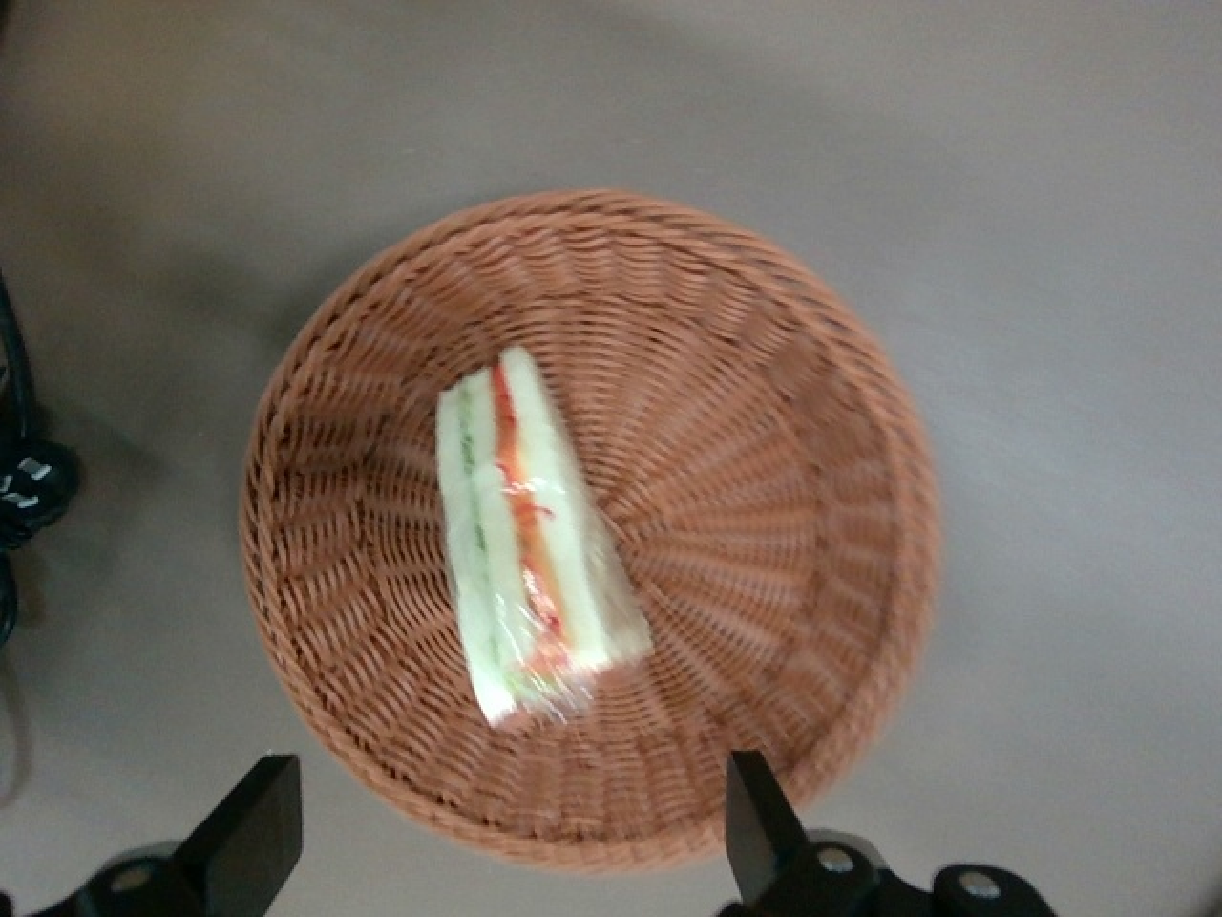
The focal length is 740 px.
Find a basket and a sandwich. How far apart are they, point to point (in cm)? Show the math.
Basket: pixel (764, 518), depth ≈ 34.3 cm
Sandwich: pixel (526, 554), depth ≈ 26.1 cm
Difference in the image plane ≈ 10.1 cm
Depth difference = 34.3 - 26.1 = 8.2 cm
Straight-line distance = √(difference in the image plane² + depth difference²) = √(10.1² + 8.2²) = 13.0 cm
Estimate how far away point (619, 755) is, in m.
0.361
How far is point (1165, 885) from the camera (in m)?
0.376
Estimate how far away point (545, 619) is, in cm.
24.6
